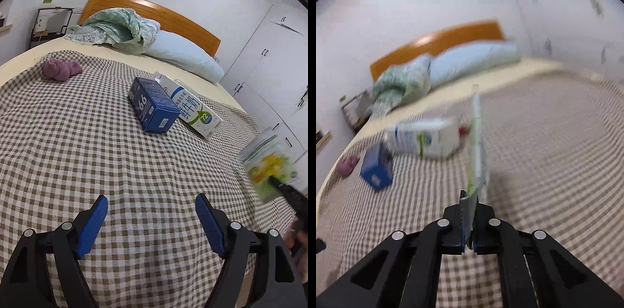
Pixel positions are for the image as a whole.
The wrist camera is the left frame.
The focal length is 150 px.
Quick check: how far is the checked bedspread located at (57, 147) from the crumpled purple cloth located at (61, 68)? 21.6 centimetres.
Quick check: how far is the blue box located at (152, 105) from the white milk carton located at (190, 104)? 13.8 centimetres.
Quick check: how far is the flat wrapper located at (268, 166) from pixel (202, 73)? 119.7 centimetres.
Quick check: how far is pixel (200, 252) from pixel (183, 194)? 9.4 centimetres.
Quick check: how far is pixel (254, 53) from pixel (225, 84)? 75.5 centimetres.
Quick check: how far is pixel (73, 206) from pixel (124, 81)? 38.2 centimetres.
